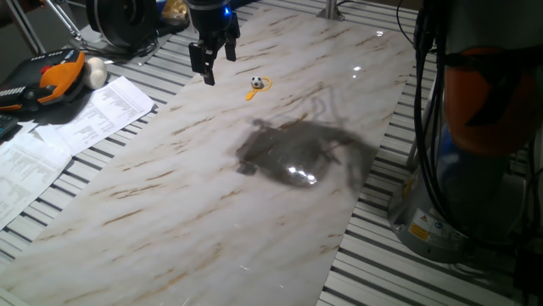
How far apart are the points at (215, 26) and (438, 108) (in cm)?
41.8
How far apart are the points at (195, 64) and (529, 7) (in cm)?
54.3
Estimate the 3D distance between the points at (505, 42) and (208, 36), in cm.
49.3
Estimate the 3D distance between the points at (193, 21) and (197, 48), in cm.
5.3
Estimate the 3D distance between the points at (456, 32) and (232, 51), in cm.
48.1
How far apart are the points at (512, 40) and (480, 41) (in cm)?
3.3
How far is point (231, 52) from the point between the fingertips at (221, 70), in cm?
4.8
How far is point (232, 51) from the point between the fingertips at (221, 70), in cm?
5.0
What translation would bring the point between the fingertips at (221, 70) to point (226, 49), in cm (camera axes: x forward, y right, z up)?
0.9, 1.2, 4.8
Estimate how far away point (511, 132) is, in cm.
49.0
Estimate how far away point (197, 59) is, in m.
0.74
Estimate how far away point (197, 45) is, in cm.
72.7
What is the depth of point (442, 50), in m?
0.52
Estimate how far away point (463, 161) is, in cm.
55.7
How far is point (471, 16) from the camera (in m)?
0.47
